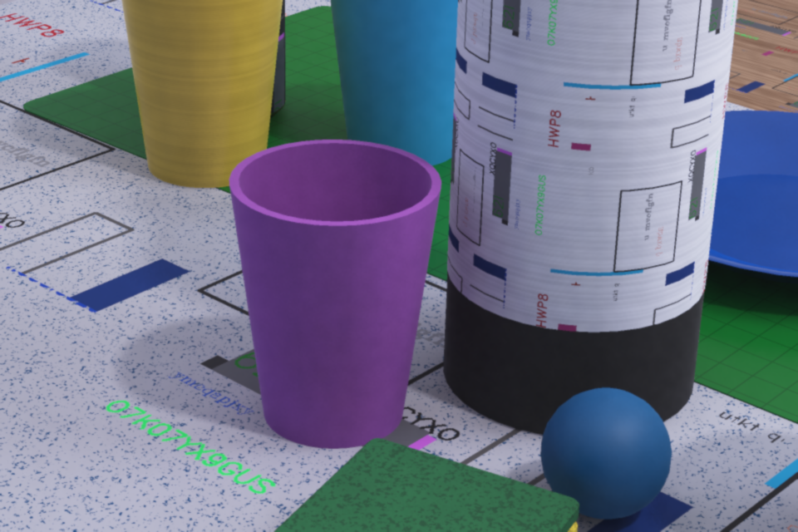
lens-to-cup @ 334,283 distance:
54.3 cm
estimated 3D distance, the cup @ 334,283 to the ball @ 606,452:
9.7 cm
depth to the ball @ 606,452:
52.4 cm
distance from camera to the spot at pixel 530,519:
50.3 cm
measured depth of the spot at pixel 511,296:
57.2 cm
lens-to-spot at pixel 287,174 distance:
58.7 cm
camera-to-spot at pixel 247,50 distance:
73.2 cm
